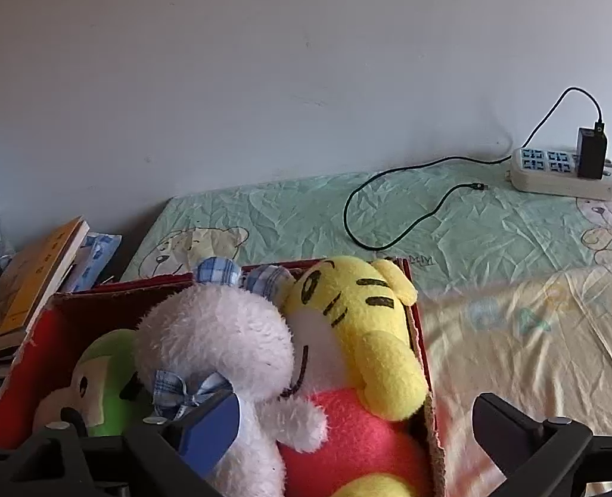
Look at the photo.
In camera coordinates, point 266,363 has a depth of 20.0 cm.
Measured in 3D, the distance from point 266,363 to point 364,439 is 6.1 cm.
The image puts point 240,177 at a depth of 74.5 cm.
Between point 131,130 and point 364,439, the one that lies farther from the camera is point 131,130.
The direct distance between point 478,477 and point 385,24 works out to 59.1 cm.
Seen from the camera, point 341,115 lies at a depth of 67.8 cm.
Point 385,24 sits 59.3 cm from the camera.
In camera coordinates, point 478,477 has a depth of 28.2 cm.
